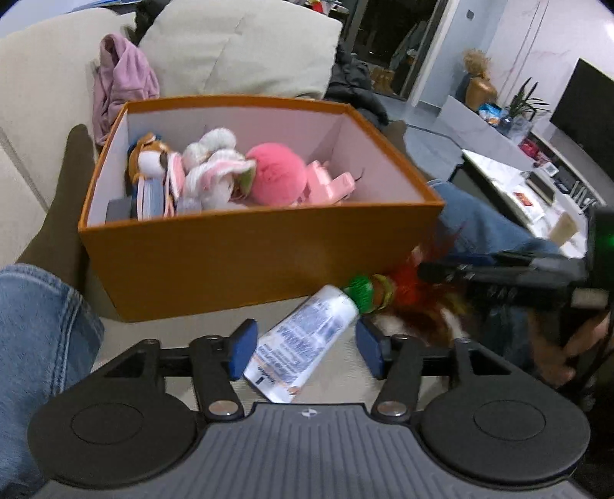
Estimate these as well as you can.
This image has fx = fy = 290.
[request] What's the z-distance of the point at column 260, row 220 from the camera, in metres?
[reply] 0.17 m
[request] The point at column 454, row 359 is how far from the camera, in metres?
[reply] 0.08 m
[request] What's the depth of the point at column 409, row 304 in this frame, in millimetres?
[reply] 270 mm
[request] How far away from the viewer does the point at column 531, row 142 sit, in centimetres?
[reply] 163 cm
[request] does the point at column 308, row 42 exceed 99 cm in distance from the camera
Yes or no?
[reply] no
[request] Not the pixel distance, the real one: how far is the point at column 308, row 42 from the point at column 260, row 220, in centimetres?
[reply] 53 cm
